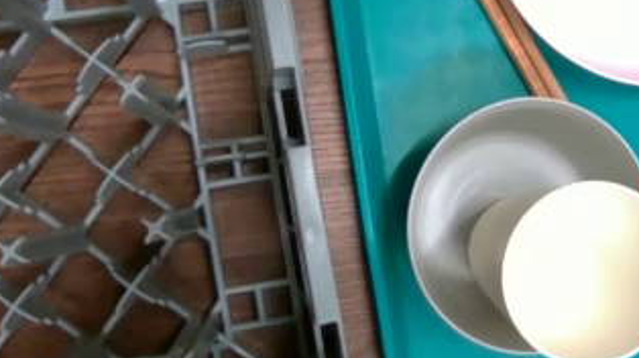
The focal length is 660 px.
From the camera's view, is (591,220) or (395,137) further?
(395,137)

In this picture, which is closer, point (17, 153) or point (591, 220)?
point (591, 220)

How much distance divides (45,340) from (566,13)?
311 millimetres

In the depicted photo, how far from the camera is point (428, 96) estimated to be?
1.137 feet

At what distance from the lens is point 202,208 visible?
329 mm

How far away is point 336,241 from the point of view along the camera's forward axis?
344 millimetres

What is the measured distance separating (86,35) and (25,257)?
4.38 inches

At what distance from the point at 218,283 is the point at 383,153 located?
0.106 meters

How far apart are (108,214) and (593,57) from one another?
0.259m

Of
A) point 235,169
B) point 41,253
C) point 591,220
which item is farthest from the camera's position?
point 235,169

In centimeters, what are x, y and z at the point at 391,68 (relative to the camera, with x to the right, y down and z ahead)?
(3.8, -5.7, 34.5)

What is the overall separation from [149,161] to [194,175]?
0.023 meters

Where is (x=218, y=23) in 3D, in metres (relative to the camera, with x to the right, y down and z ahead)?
(-0.049, -0.076, 0.331)

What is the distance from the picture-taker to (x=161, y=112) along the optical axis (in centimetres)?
32.3

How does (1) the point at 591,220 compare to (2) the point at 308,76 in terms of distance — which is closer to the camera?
(1) the point at 591,220

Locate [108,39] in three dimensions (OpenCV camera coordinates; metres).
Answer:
(-0.102, -0.067, 0.332)

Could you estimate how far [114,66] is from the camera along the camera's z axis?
0.334 meters

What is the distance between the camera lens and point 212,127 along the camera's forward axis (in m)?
0.334

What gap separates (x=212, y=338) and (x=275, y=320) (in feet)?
0.104

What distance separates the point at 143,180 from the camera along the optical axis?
13.11 inches

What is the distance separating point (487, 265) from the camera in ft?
0.978

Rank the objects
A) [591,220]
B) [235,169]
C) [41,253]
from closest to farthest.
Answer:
1. [591,220]
2. [41,253]
3. [235,169]

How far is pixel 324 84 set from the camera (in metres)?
0.345
